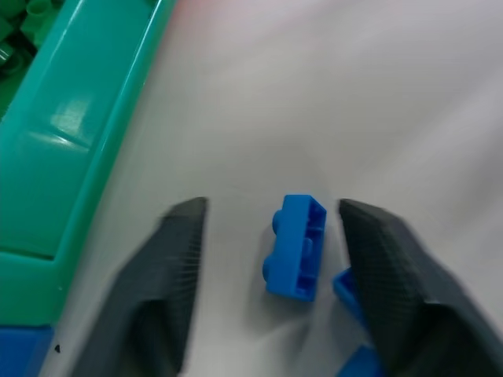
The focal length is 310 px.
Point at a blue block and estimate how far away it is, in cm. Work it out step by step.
Pixel: (291, 270)
Endpoints: (286, 296), (302, 194)
Size in the image = √((302 - 286)² + (296 - 194)²) = 103 px
Physical size ≈ 3.1 cm
Distance = focal length · physical size / size in the image = 310 · 3.1 / 103 = 9.3 cm
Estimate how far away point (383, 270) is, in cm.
7.0
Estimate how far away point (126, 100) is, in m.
0.13
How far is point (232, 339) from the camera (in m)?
0.10
